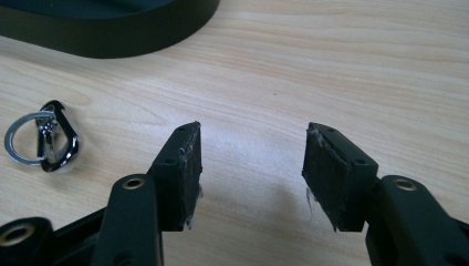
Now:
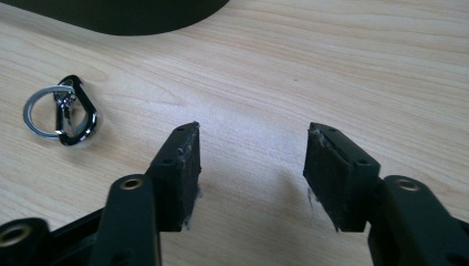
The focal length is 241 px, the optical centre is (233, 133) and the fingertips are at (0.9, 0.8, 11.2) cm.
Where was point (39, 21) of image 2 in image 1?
[22, 48]
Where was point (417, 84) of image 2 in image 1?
[392, 93]
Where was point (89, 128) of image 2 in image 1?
[70, 152]
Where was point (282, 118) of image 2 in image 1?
[263, 132]
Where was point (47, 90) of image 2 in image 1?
[28, 116]
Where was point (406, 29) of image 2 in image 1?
[380, 40]
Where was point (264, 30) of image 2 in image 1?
[244, 47]
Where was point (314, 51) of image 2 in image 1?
[292, 65]
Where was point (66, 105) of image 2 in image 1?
[48, 131]
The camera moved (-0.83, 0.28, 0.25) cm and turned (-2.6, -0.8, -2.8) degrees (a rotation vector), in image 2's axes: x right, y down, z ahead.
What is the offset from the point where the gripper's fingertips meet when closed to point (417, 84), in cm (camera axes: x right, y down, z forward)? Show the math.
Match in image 1: (392, 93)
Lens distortion: small
Corrected for the turn = (392, 93) rotated by (2.6, 0.8, 2.8) degrees = (400, 89)
Disparity in x = 400 - 417 = -17 px
Pixels from centre = 400 - 233 = 167 px
Depth = (focal length × move right - pixels from centre × move ahead) / disparity = (241 × (-0.83) - 167 × 0.25) / (-17) = (-200.03 - 41.75) / (-17) = -241.78 / (-17) = 14.2 cm
Right of the camera ≈ 11.0 cm
Down from the camera ≈ -2.9 cm
From the fingertips = (right, down, depth) - fingertips = (11.0, -2.9, 14.2) - (0.9, 0.8, 11.2) = (10.1, -3.7, 3.0) cm
Between the fingers? no
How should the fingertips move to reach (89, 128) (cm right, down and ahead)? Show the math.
Match in image 1: (70, 152)
Lens distortion: small
Corrected for the turn = (70, 152) rotated by (2.6, 0.8, 2.8) degrees = (75, 133)
Disparity in x = 75 - 89 = -14 px
Pixels from centre = 75 - 233 = -158 px
Depth = (focal length × move right - pixels from centre × move ahead) / disparity = (241 × (-0.83) - (-158) × 0.25) / (-14) = (-200.03 - (-39.5)) / (-14) = -160.53 / (-14) = 11.5 cm
Right of the camera = (x - centre x) × depth / focal length = (89 - 233) × 11.5 / 241 = -6.9 cm
Down from the camera = (y - centre y) × depth / focal length = (128 - 133) × 11.5 / 241 = -0.2 cm
From the fingertips = (right, down, depth) - fingertips = (-6.9, -0.2, 11.5) - (0.9, 0.8, 11.2) = (-7.8, -1.0, 0.3) cm
Between the fingers? no
